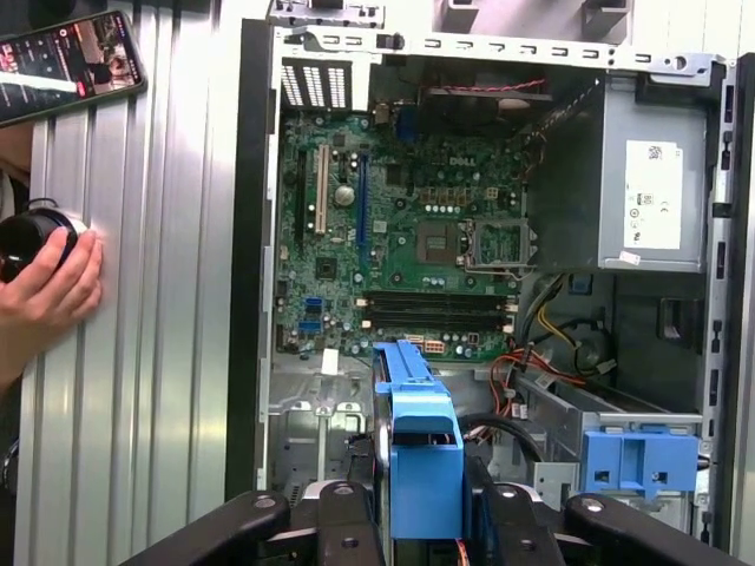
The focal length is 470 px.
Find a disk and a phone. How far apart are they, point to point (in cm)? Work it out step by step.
Disk: at (418, 454), depth ~ 13.3 cm
Phone: at (70, 58), depth ~ 46.1 cm
Difference in the image plane ~ 42.3 cm
Depth difference = 46.1 - 13.3 = 32.8 cm
Total distance = sqrt(difference in the image plane**2 + depth difference**2) = sqrt(42.3**2 + 32.8**2) = 53.5 cm
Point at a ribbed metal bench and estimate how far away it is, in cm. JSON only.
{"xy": [155, 354], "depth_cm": 48.0}
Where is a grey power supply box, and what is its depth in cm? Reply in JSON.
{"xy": [643, 199], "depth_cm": 33.8}
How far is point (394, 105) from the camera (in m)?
0.443
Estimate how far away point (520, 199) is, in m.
0.479
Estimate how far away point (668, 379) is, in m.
0.385
